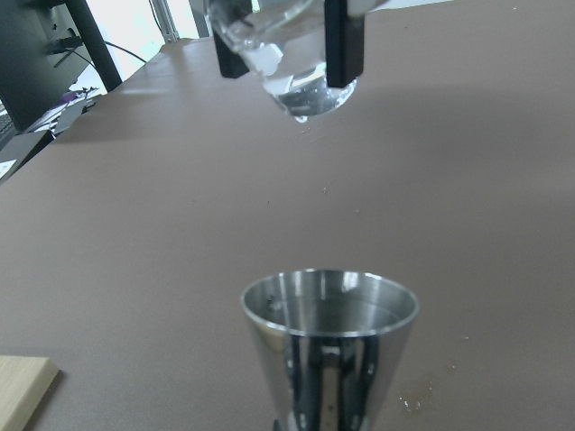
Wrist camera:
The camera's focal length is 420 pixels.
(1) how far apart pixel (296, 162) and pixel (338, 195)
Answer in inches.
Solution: Roughly 3.8 inches
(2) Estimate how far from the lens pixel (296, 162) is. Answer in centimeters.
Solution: Roughly 53.5 centimeters
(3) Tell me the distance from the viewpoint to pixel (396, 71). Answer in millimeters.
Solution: Roughly 714 millimeters
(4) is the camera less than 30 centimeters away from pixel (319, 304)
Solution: Yes
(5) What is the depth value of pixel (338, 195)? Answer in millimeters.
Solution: Roughly 461 millimeters
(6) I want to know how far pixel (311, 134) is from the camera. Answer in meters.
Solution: Roughly 0.588 meters
